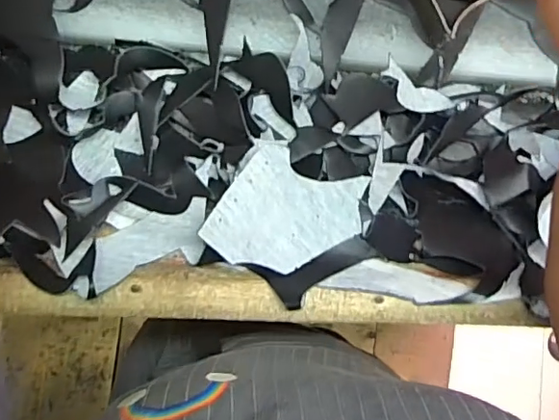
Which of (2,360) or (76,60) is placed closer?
(76,60)

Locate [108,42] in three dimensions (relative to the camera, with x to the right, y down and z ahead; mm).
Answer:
(-147, -144, 467)

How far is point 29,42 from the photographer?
1.459ft

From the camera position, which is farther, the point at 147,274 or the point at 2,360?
the point at 2,360

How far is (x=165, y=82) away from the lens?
0.482 m

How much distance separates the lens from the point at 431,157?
502 mm

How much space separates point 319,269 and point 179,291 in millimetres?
119

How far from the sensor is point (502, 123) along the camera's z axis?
513 millimetres

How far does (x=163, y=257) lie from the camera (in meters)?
0.472

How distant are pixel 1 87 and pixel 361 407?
0.402 metres

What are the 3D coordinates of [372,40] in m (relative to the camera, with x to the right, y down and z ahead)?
(0.083, -0.150, 0.480)

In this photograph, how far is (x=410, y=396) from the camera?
0.296 m

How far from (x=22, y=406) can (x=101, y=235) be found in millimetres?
990

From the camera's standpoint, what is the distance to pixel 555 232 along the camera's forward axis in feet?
1.135

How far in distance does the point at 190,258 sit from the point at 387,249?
176 millimetres

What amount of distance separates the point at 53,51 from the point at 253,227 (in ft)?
0.721

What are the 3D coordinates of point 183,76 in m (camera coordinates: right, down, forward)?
(-0.086, -0.120, 0.487)

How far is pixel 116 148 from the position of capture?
0.482 m

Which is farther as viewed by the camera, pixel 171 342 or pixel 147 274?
pixel 171 342

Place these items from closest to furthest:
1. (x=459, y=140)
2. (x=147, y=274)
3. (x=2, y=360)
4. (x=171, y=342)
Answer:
(x=147, y=274), (x=459, y=140), (x=171, y=342), (x=2, y=360)

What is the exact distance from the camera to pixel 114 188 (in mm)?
463

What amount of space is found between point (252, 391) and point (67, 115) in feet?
1.030

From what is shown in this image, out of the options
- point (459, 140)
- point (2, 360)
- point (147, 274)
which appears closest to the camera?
point (147, 274)
